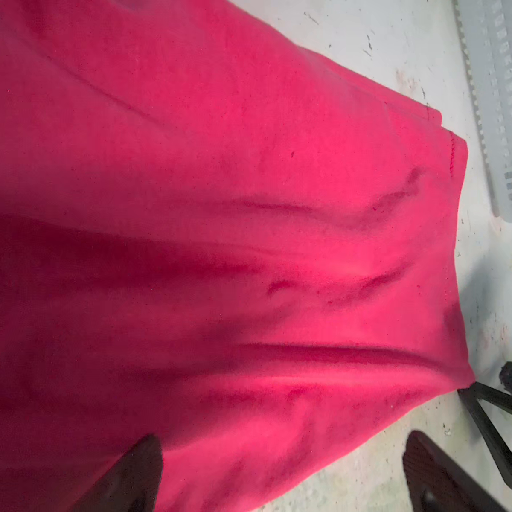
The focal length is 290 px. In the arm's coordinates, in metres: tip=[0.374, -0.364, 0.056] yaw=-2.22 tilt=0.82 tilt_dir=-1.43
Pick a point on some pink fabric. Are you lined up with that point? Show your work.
Pink fabric: pixel (170, 207)
Where the gripper would land if lowered straight down: (235, 415)
Gap right in the image: about -0.027 m
Gap up in the image: about 0.077 m
Image right, in the arm's axes = (cos(yaw), sin(yaw)) = (cos(-2.22), sin(-2.22)) = (-0.605, -0.797)
Image up, in the arm's axes = (-sin(yaw), cos(yaw)) = (0.797, -0.605)
Move = gap right * image right + gap up * image up = -0.027 * (-0.605, -0.797) + 0.077 * (0.797, -0.605) = (0.078, -0.025) m
New position = tip + move = (0.374, -0.364) + (0.078, -0.025) = (0.452, -0.389) m
Length of the move = sqrt(0.078^2 + (-0.025)^2) = 0.082 m
Lined up (within 0.02 m)? 0.082 >= 0.02, so no
